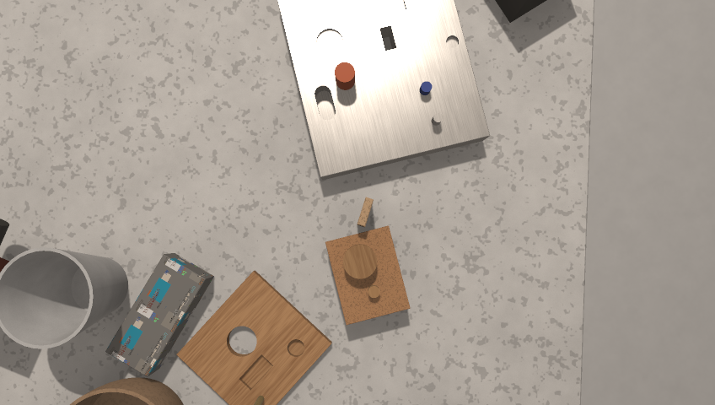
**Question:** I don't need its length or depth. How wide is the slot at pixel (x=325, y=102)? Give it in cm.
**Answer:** 1.7 cm

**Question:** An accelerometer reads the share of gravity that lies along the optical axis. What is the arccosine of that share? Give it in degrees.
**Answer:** 3 degrees

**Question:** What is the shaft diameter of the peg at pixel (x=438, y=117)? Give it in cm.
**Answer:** 1.0 cm

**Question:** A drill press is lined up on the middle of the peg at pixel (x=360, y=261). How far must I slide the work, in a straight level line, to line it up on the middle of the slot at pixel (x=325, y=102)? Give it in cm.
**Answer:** 16.8 cm

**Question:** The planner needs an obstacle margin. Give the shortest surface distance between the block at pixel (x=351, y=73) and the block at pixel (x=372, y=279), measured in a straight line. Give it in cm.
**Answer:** 6.6 cm

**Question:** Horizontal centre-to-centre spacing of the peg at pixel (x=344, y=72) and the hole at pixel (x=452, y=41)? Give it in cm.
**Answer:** 12.1 cm

